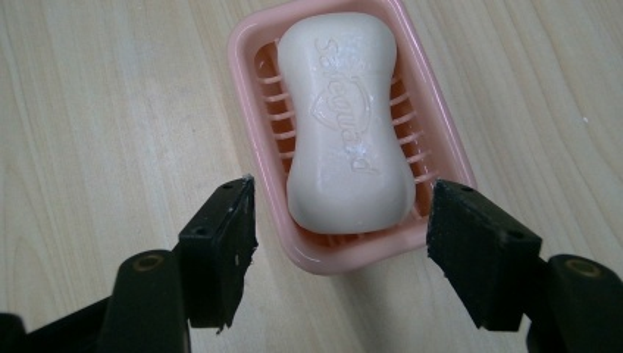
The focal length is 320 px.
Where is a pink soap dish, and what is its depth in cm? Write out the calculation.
Position in the image: (325, 253)
Edge pixels: (255, 157), (440, 95)
Span in the image = √((440 − 255)² + (157 − 95)²) = 195 px
Physical span ≈ 8.5 cm
Distance = focal length × physical span ÷ span in the image = 320 × 8.5 ÷ 195 = 13.9 cm
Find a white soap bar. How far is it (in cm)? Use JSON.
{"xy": [351, 187], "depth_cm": 11.7}
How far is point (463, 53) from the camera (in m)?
0.174
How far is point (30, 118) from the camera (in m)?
0.178
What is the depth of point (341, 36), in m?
0.127
